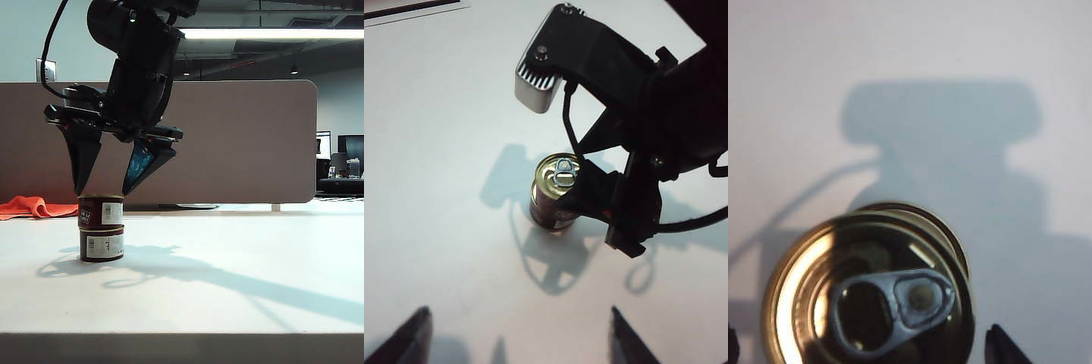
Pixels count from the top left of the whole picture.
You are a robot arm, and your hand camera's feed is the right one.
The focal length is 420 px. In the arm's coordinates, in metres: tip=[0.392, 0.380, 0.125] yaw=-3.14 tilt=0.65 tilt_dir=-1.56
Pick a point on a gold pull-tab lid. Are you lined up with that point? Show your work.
Gold pull-tab lid: at (871, 311)
Where the gripper would land if lowered vertically: (869, 327)
Gap right in the image ≈ 0.001 m
Gap up in the image ≈ 0.004 m
Image right, in the arm's axes = (cos(yaw), sin(yaw)) = (cos(-3.14), sin(-3.14)) = (-1.000, -0.002)
Image up, in the arm's axes = (-sin(yaw), cos(yaw)) = (0.002, -1.000)
Move = gap right × image right + gap up × image up = 0.001 × (-1.000, -0.002) + 0.004 × (0.002, -1.000) = (-0.001, -0.004) m
Goal = tip + move = (0.392, 0.380) + (-0.001, -0.004) = (0.391, 0.376) m
Length of the move = √((-0.001)² + (-0.004)²) = 0.004 m
Lined up (within 0.02 m)? 0.004 < 0.02, so yes
